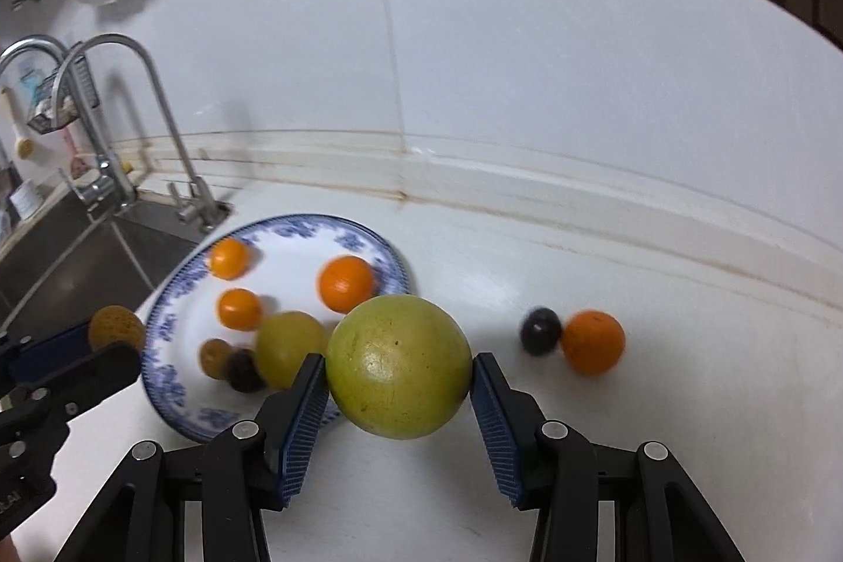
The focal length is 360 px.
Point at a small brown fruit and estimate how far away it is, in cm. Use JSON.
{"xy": [214, 357], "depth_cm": 20.6}
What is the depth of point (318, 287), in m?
0.242
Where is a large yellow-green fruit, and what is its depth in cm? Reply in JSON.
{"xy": [398, 373], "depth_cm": 10.0}
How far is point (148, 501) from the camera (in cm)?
4.7
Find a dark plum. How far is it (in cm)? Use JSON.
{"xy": [539, 331], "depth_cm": 20.3}
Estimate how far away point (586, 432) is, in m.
0.172
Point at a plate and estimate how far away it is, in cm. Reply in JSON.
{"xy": [183, 403], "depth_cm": 19.7}
